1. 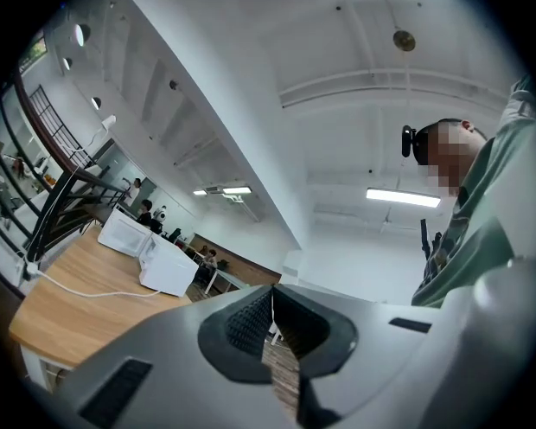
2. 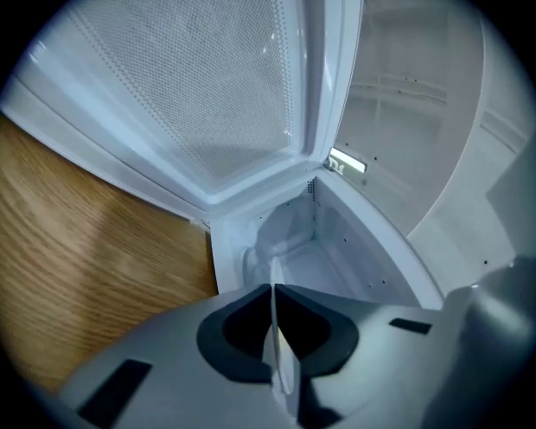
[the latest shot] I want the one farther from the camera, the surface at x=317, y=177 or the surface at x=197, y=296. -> surface at x=317, y=177
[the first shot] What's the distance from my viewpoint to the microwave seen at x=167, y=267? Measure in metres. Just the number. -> 0.6
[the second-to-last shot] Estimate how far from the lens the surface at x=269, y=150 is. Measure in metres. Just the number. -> 1.7
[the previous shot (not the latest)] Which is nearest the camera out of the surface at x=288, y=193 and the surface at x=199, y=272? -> surface at x=288, y=193
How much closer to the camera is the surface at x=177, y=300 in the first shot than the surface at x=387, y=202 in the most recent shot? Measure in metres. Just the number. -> 1.6
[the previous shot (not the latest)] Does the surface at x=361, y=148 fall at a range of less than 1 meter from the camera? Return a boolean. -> false
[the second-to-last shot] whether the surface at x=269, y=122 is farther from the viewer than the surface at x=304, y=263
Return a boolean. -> false
